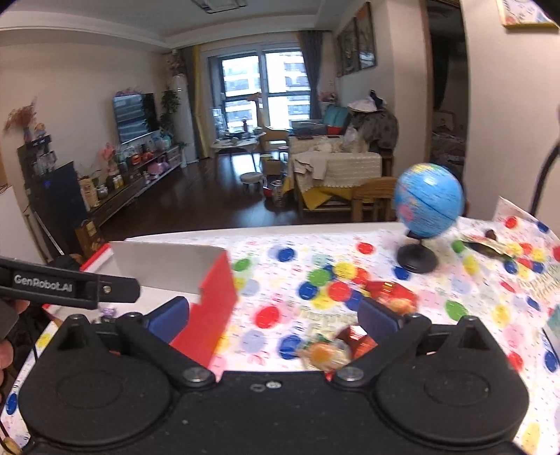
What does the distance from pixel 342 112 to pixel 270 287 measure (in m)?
3.112

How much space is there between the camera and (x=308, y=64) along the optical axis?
384.9 centimetres

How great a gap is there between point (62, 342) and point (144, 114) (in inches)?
169.02

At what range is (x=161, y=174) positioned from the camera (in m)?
3.553

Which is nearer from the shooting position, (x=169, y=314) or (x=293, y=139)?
(x=169, y=314)

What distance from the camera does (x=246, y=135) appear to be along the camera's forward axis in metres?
3.661

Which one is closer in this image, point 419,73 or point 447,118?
point 419,73

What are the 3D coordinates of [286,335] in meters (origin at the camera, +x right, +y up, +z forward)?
(0.017, -0.147, 0.378)

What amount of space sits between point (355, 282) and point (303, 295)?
0.101 metres

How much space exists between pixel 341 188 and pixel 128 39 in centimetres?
353.2

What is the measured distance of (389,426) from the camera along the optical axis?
3.9cm

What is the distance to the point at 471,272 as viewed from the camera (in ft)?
1.377

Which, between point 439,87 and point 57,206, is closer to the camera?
point 57,206

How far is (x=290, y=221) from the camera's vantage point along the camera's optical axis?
7.427 ft

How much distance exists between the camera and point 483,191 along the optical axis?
84.5 centimetres

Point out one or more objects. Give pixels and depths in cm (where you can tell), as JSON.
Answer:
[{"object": "red snack bags", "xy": [391, 296], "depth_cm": 34.1}, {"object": "orange-and-clear packet", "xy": [323, 354]}, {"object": "black stand", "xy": [417, 259], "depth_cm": 48.3}, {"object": "dark wrapper", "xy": [484, 243], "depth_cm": 46.6}]

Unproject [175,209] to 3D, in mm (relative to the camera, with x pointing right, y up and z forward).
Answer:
(-1103, 329, 2760)

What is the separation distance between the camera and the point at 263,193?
2919 millimetres
